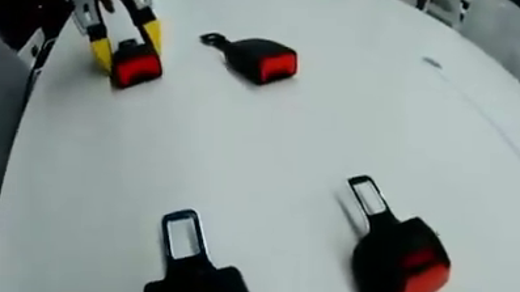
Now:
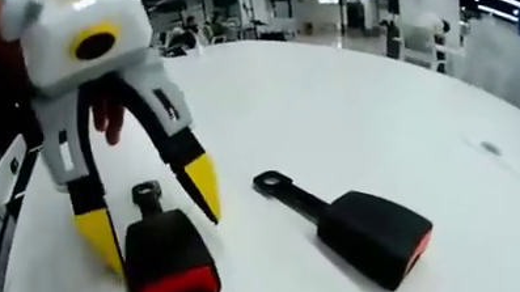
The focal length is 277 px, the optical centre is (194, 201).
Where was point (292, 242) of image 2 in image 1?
[209, 63]
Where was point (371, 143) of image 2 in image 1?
[306, 30]
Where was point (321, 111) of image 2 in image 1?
[282, 11]
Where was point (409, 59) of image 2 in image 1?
[430, 12]
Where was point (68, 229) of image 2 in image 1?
[78, 64]
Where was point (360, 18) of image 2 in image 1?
out of view
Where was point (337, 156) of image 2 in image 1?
[271, 32]
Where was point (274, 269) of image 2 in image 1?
[192, 71]
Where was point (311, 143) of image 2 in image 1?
[257, 25]
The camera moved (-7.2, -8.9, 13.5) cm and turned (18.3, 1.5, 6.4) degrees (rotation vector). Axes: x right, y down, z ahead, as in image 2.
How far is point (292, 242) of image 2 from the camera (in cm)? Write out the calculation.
Match in image 1: (209, 63)
Lens distortion: too large to triangulate
Depth: about 18.5 cm
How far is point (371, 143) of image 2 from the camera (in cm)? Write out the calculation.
Match in image 1: (306, 30)
Lens distortion: too large to triangulate
Depth: about 27.6 cm
